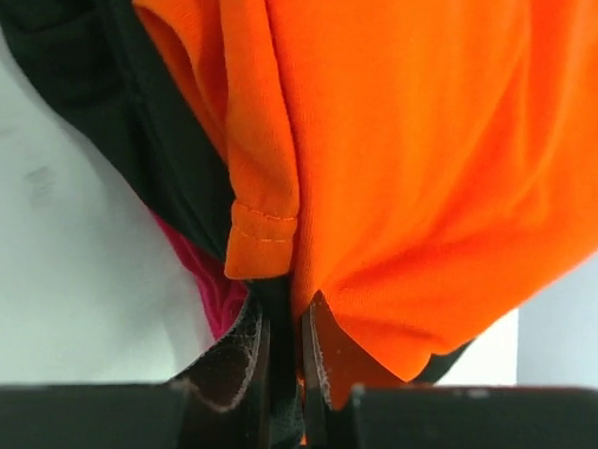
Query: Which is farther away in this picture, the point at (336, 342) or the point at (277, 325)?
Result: point at (277, 325)
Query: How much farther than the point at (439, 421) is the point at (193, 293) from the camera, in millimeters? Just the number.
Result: 123
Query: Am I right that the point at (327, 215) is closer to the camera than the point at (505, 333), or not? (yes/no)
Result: yes
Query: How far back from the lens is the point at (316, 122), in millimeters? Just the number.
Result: 112
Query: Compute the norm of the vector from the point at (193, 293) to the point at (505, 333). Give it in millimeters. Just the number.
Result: 308
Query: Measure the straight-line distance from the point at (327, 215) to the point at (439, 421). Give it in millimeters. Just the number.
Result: 90
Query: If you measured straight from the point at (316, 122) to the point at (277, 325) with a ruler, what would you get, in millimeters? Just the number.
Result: 53
